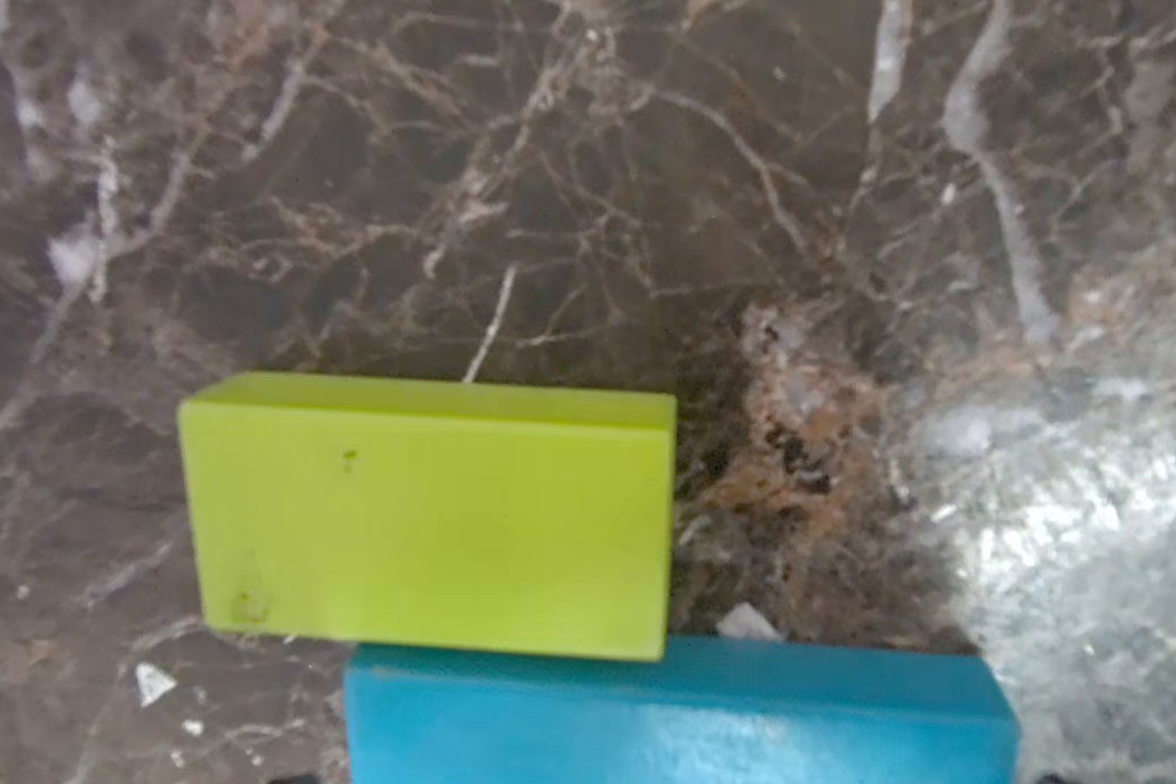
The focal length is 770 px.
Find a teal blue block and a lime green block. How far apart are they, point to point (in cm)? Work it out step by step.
Teal blue block: pixel (810, 770), depth ≈ 10.2 cm
Lime green block: pixel (407, 513), depth ≈ 9.6 cm
Gap in the image plane ≈ 6.1 cm
Depth gap = 10.2 − 9.6 = 0.6 cm
Total distance = √(gap in the image plane² + depth gap²) = √(6.1² + 0.6²) = 6.1 cm
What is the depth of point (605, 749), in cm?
10.4
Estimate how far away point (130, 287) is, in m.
0.10
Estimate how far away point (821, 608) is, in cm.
11.2
